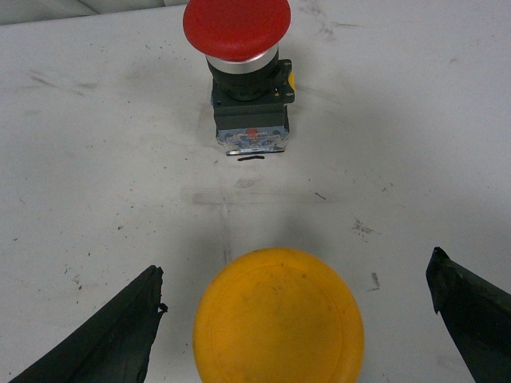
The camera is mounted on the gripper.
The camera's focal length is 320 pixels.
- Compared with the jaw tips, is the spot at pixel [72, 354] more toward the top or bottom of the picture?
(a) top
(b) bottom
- (b)
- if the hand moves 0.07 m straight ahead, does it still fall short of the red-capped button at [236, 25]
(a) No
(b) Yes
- (a)
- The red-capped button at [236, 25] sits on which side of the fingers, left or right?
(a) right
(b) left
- (b)
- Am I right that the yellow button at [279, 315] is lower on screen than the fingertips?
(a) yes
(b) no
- (a)
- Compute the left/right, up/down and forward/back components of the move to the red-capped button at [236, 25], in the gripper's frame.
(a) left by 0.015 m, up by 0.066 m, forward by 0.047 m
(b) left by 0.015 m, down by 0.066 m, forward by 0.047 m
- (a)
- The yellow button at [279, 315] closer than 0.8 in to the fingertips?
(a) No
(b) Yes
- (a)
